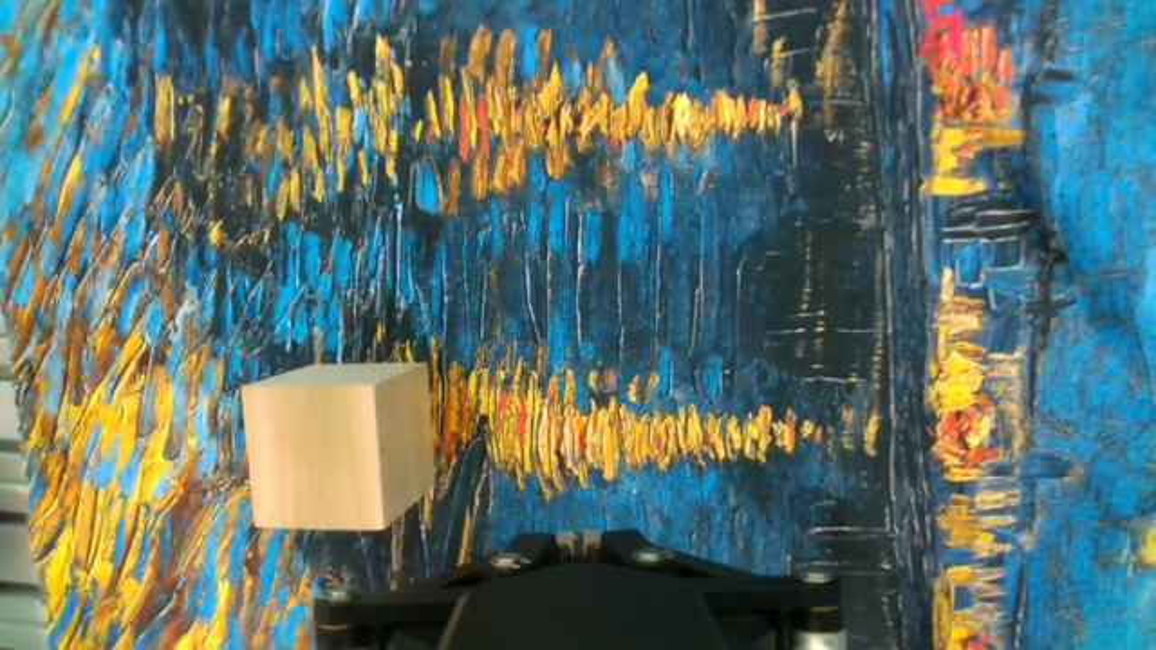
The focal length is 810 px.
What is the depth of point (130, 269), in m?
0.41
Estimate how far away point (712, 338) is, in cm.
36.2
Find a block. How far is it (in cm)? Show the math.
Pixel: (338, 427)
Opposite edges: (247, 450), (431, 445)
Size in the image = sqrt((431 - 247)^2 + (450 - 445)^2) = 184 px
Physical size ≈ 8.1 cm
Depth = focal length * physical size / size in the image = 810 * 8.1 / 184 = 35.7 cm
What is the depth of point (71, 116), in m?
0.41
